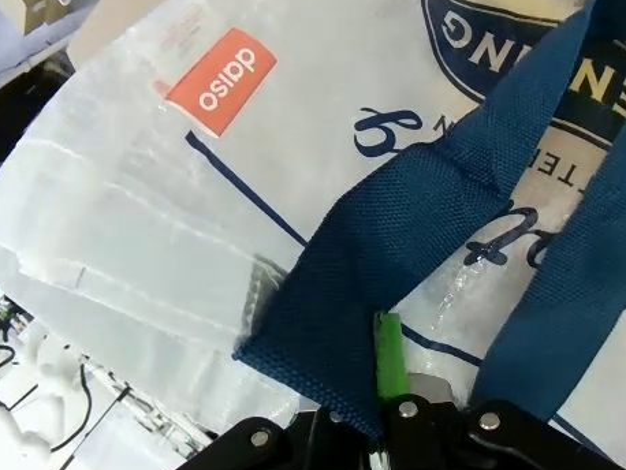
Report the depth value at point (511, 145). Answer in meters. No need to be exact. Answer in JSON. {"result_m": 0.17}
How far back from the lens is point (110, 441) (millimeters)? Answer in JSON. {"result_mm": 2371}
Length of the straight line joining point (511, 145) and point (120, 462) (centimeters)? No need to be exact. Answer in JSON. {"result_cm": 271}
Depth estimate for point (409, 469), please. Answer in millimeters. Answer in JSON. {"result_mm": 84}
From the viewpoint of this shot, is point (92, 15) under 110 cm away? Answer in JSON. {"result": true}
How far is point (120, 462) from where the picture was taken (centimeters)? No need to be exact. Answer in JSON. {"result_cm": 231}
